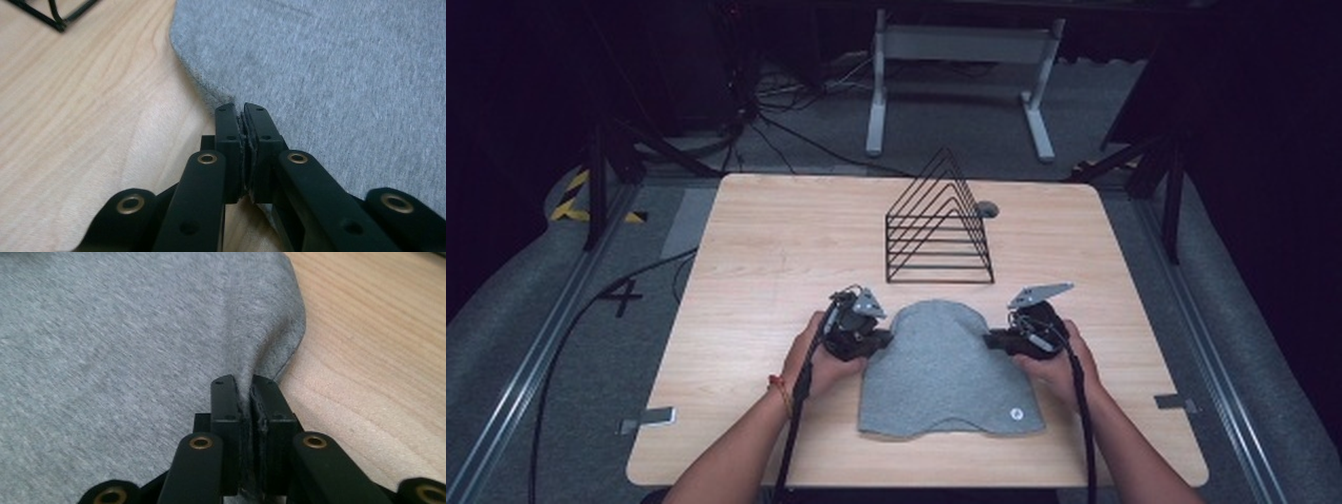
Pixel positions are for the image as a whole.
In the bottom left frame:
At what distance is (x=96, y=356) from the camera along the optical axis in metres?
0.116

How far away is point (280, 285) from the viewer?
0.102 meters

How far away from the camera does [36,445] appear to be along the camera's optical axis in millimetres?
98

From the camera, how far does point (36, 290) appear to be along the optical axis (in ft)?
0.485

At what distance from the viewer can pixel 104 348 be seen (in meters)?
0.118

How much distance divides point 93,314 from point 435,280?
161mm

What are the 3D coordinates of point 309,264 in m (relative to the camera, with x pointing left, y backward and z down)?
(-0.044, -0.140, -0.058)

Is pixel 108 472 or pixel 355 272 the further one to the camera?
pixel 355 272

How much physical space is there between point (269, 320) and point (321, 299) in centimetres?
5.2

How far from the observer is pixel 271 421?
0.073 meters

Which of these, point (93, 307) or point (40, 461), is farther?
point (93, 307)

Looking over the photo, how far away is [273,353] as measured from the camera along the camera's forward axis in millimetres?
97

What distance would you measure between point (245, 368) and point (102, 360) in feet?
0.204

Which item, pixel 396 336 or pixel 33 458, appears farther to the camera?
pixel 396 336

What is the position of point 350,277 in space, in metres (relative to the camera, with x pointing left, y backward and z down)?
(-0.062, -0.134, -0.049)

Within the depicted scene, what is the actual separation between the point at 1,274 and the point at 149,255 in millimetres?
92

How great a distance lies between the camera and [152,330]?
119 millimetres
